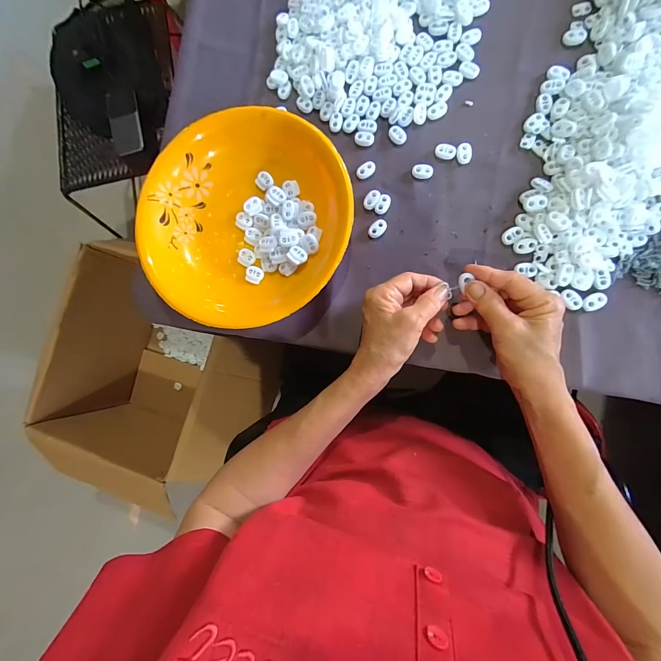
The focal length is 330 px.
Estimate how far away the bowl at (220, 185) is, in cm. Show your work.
Endpoints: (244, 106), (244, 330)
Physical span: about 25.3 cm
Span in pixels = 330 - 106 = 224 px
Distance = focal length * physical span / span in pixels = 330 * 25.3 / 224 = 37.3 cm
